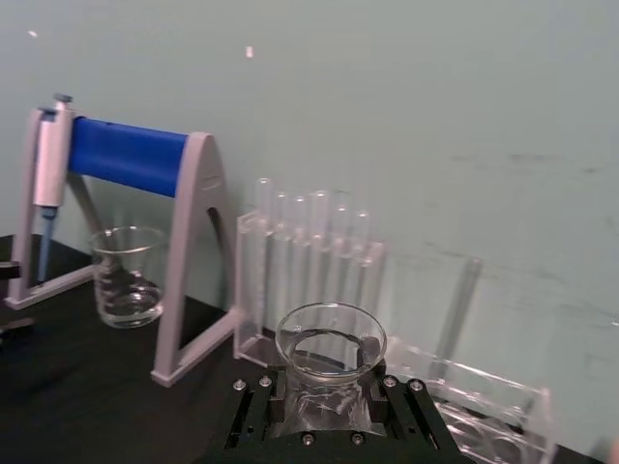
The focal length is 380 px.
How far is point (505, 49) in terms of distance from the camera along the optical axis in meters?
0.317

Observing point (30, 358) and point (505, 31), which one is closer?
point (505, 31)

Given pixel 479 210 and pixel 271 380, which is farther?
pixel 479 210

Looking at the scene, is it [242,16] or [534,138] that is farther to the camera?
[242,16]

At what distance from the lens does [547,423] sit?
33.5 cm

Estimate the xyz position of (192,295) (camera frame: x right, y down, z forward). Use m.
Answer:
(-0.179, 0.099, 0.597)

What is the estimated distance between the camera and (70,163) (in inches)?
18.66

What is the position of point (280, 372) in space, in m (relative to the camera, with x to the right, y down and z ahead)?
(-0.010, 0.053, 0.144)

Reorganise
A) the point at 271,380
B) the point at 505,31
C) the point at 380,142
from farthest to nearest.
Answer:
the point at 380,142
the point at 505,31
the point at 271,380

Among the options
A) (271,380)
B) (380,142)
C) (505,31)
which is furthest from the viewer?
(380,142)

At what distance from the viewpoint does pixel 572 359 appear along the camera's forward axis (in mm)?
364

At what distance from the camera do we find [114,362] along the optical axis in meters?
0.448

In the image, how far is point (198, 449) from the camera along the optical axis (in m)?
0.354

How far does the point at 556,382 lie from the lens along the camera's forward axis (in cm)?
37.7

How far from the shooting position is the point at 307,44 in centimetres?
39.7

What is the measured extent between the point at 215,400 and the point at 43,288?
341 mm

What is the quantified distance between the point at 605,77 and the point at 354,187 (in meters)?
0.230

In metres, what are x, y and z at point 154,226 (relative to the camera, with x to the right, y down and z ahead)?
(-0.242, -0.009, 0.602)

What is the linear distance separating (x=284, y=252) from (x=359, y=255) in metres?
0.137

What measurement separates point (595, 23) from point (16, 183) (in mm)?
934

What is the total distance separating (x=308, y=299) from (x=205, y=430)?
0.619 feet

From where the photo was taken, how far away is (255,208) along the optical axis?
493mm

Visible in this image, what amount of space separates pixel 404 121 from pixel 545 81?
12.0 centimetres
